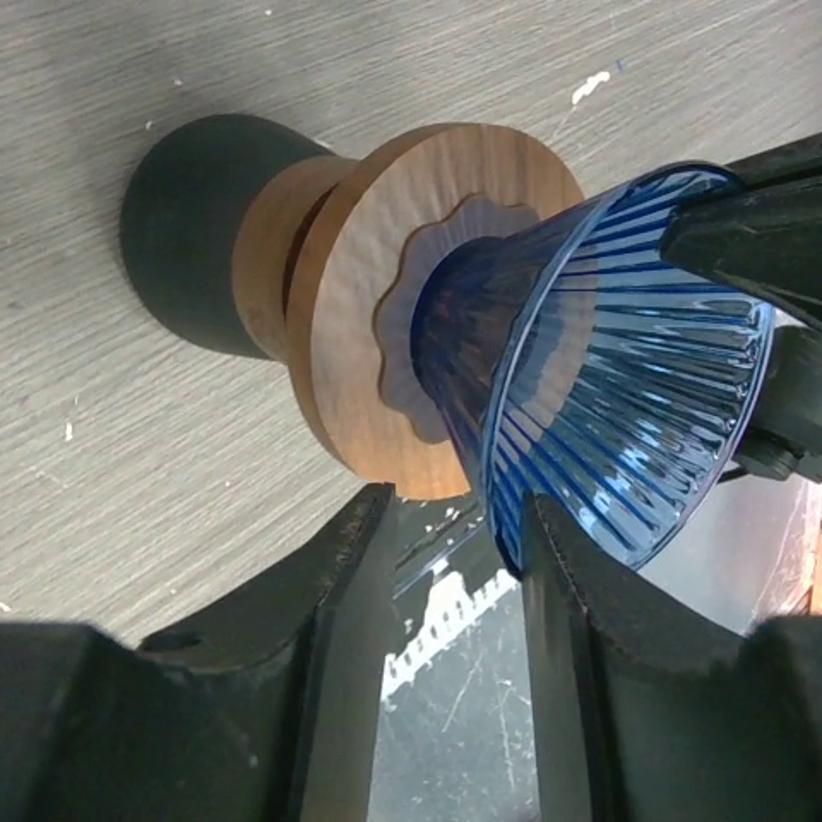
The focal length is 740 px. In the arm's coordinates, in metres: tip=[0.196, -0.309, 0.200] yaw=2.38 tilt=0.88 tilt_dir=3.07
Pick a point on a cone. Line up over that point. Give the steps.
Cone: pixel (588, 351)
Going straight down, the gripper lands at: (338, 446)
Offset right in the picture ≈ 0.063 m
Offset up in the picture ≈ 0.016 m
Picture right, in the arm's axes = (cos(yaw), sin(yaw)) = (cos(2.38), sin(2.38)) = (-0.724, 0.690)
Picture up, in the arm's axes = (-sin(yaw), cos(yaw)) = (-0.690, -0.724)
Move = offset right × picture right + offset up × picture up = 0.063 × (-0.724, 0.690) + 0.016 × (-0.690, -0.724) = (-0.057, 0.032) m
Target = tip + move = (0.196, -0.309) + (-0.057, 0.032) = (0.139, -0.277) m
Distance to move = √((-0.057)² + 0.032²) = 0.065 m
Lined up before moving (within 0.02 m)? 0.065 ≥ 0.02, so no
